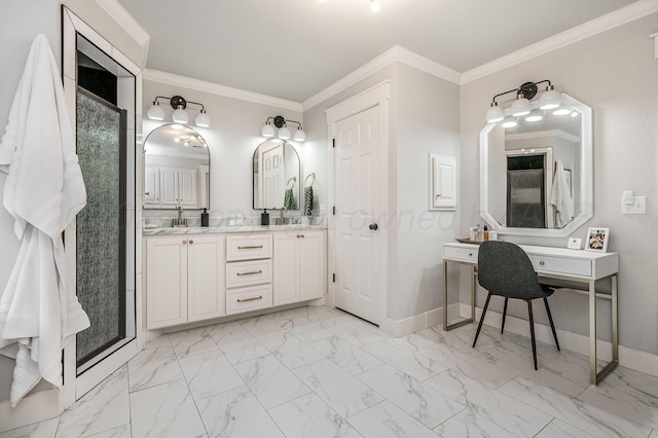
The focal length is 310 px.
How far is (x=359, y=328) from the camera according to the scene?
9.30 feet

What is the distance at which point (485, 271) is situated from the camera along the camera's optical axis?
2314 mm

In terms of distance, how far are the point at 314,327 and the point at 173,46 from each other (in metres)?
2.65

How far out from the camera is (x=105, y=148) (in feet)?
6.93

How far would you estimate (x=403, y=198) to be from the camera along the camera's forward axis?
2.70m

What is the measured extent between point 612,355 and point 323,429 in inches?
81.4

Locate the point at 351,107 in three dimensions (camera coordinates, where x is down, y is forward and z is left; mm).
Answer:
(-1101, 3109, -218)

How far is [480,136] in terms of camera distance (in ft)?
9.62

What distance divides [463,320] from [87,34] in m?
3.55

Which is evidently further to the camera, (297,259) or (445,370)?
(297,259)

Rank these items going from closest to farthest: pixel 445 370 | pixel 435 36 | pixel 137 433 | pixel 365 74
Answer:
pixel 137 433 < pixel 445 370 < pixel 435 36 < pixel 365 74

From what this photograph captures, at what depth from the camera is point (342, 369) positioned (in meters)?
2.07

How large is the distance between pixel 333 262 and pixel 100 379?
2138 mm

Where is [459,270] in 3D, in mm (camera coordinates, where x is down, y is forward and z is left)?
(521, 3160, -1305)

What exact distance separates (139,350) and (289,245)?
4.97 ft

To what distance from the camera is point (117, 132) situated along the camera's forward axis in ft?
7.30

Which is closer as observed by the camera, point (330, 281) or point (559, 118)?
point (559, 118)

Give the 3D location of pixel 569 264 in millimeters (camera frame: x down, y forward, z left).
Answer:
(291, 2000, -1524)

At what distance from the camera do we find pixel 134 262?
229 cm

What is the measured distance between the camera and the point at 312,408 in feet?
5.42

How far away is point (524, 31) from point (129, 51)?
2.88m

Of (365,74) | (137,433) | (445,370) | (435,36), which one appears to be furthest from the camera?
(365,74)

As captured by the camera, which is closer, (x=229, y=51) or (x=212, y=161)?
(x=229, y=51)
